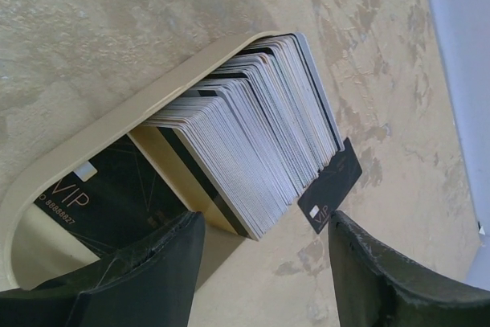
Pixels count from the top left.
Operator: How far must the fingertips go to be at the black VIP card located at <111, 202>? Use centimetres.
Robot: 9.4
